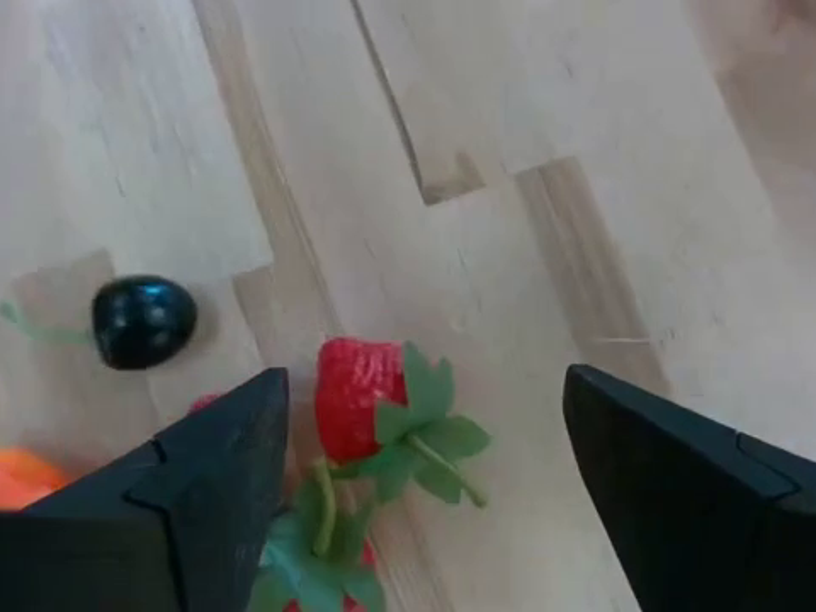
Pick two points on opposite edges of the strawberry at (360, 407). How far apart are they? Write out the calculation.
True size: about 2.8 cm
Edge pixels: (360, 340), (360, 458)
Size in pixels = 458 - 340 = 118 px
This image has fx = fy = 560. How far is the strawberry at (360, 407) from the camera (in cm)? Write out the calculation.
Distance = focal length * true size / size in pixels = 560 * 2.8 / 118 = 13.3 cm
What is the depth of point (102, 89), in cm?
16.0
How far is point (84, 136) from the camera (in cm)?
15.9
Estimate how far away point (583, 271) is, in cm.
15.1
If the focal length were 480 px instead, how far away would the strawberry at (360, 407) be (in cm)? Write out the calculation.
Distance = focal length * true size / size in pixels = 480 * 2.8 / 118 = 11.4 cm
